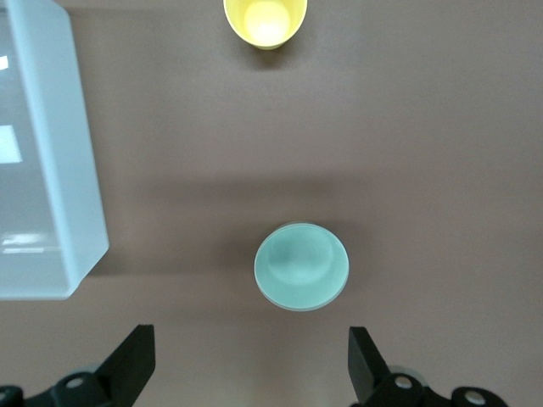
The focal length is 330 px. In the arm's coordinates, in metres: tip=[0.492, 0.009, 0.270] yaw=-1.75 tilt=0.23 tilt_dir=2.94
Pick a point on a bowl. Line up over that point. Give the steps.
Bowl: at (300, 266)
Where the gripper would land: (266, 187)
Offset right in the image: about 0.046 m
Offset up in the image: about -0.118 m
Image right, in the arm's axes = (cos(yaw), sin(yaw)) = (cos(-1.75), sin(-1.75)) = (-0.178, -0.984)
Image up, in the arm's axes = (-sin(yaw), cos(yaw)) = (0.984, -0.178)
Move = offset right * image right + offset up * image up = 0.046 * (-0.178, -0.984) + (-0.118) * (0.984, -0.178) = (-0.124, -0.024) m
Target = tip + move = (0.492, 0.009) + (-0.124, -0.024) = (0.368, -0.015) m
Length of the move = sqrt((-0.124)^2 + (-0.024)^2) = 0.126 m
Lined up before moving (within 0.02 m)? 0.126 >= 0.02, so no
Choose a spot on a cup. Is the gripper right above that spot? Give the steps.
Cup: at (264, 21)
Where the gripper would land: (266, 187)
Offset right in the image: about 0.002 m
Offset up in the image: about 0.197 m
Image right, in the arm's axes = (cos(yaw), sin(yaw)) = (cos(-1.75), sin(-1.75)) = (-0.178, -0.984)
Image up, in the arm's axes = (-sin(yaw), cos(yaw)) = (0.984, -0.178)
Move = offset right * image right + offset up * image up = 0.002 * (-0.178, -0.984) + 0.197 * (0.984, -0.178) = (0.193, -0.037) m
Target = tip + move = (0.492, 0.009) + (0.193, -0.037) = (0.685, -0.028) m
Length of the move = sqrt(0.193^2 + (-0.037)^2) = 0.197 m
Lined up (within 0.02 m)? 0.197 >= 0.02, so no
